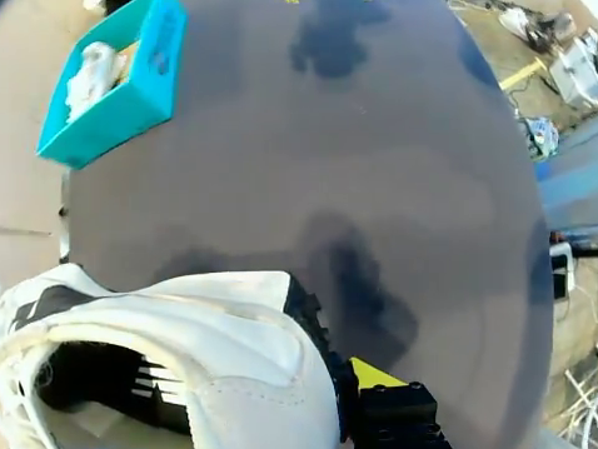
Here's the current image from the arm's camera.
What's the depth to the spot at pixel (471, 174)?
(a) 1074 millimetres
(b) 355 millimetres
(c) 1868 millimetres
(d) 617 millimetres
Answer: (b) 355 millimetres
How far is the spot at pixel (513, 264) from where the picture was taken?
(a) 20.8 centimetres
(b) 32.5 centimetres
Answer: (b) 32.5 centimetres
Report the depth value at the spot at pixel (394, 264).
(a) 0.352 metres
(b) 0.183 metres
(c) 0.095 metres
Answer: (a) 0.352 metres
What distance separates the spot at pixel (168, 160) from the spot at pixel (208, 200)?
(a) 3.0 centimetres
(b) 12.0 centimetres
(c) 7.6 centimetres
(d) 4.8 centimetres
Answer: (b) 12.0 centimetres
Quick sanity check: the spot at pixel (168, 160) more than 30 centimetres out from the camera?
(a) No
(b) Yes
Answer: (b) Yes
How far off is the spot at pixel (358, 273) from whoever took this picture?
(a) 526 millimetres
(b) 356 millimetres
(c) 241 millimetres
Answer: (b) 356 millimetres
